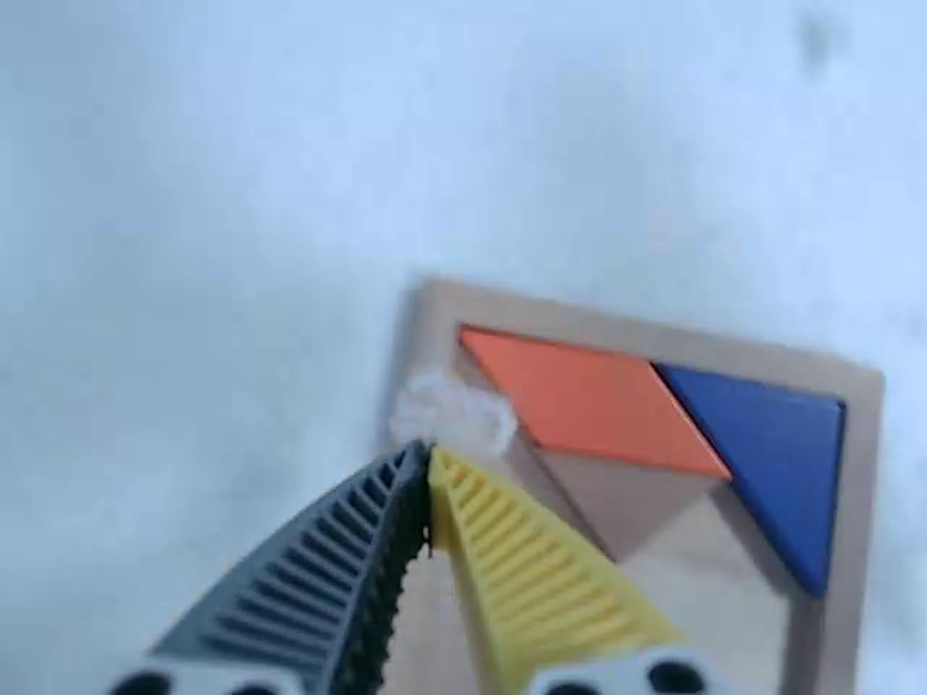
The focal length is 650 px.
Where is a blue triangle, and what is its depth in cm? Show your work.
Position in the image: (777, 435)
Endpoints: (733, 484), (841, 414)
Apparent size = sqrt((841 - 733)**2 + (484 - 414)**2) = 129 px
Actual size ~ 3.3 cm
Distance from the camera = focal length * actual size / apparent size = 650 * 3.3 / 129 = 16.6 cm
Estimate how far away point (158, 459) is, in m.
0.16
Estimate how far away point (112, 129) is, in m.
0.17
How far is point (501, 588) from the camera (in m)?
0.09
